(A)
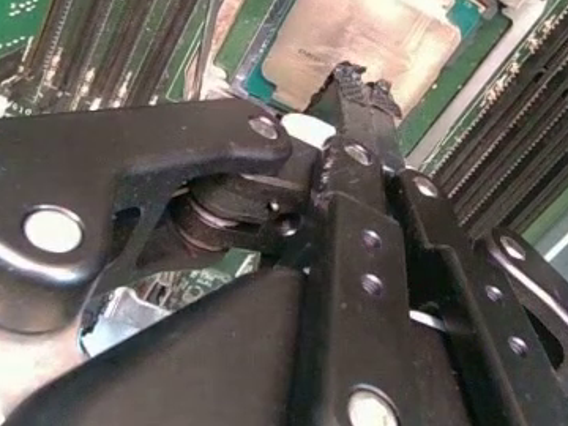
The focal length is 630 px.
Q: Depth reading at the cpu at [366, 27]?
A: The depth is 0.158 m.
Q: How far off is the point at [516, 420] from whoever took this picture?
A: 0.073 m.
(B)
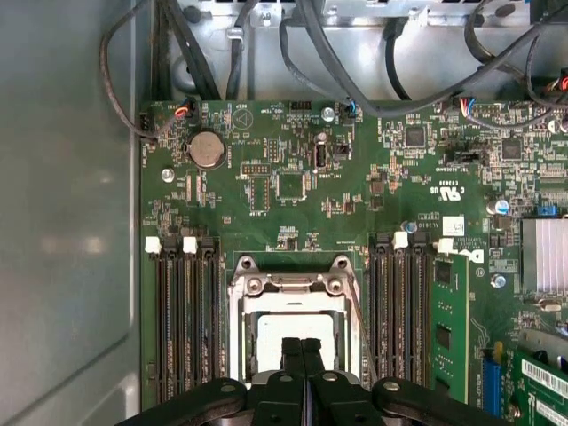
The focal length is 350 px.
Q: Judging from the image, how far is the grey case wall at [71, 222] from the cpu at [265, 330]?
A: Around 0.113 m, point to point.
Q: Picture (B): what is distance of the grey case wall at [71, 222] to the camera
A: Around 0.145 m.
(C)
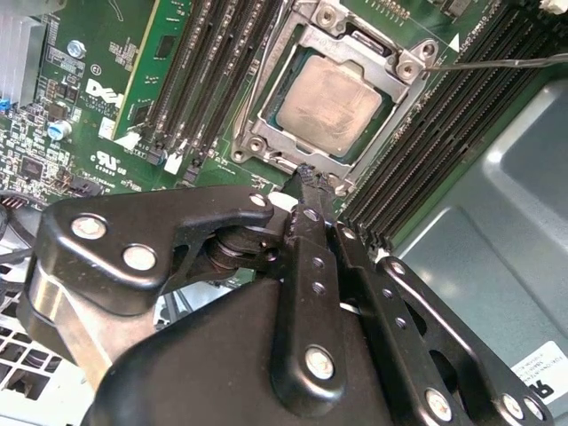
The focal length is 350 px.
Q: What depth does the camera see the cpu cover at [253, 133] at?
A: 0.184 m.
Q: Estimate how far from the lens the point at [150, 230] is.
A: Roughly 0.076 m.
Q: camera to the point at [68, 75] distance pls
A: It's roughly 0.176 m from the lens.
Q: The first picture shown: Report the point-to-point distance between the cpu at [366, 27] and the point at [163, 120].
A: Around 0.079 m.
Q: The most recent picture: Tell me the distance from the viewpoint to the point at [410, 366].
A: It's roughly 0.070 m from the lens.
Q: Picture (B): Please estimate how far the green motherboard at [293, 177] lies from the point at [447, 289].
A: approx 0.104 m
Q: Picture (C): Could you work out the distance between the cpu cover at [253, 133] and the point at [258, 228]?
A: It comes to 0.088 m.
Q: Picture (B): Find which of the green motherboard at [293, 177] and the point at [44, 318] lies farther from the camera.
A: The green motherboard at [293, 177] is further away.
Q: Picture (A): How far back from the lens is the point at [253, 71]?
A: It's 0.172 m away.
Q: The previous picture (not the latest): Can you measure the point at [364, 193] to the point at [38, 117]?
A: Close to 0.161 m.
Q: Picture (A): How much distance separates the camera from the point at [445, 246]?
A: 0.103 m or so.
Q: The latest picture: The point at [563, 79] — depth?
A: It's 0.173 m away.
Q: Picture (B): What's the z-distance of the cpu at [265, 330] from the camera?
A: It's about 0.198 m away.
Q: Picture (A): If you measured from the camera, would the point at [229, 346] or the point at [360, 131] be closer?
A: Looks like the point at [229, 346].
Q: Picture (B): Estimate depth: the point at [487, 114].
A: I'd say 0.209 m.
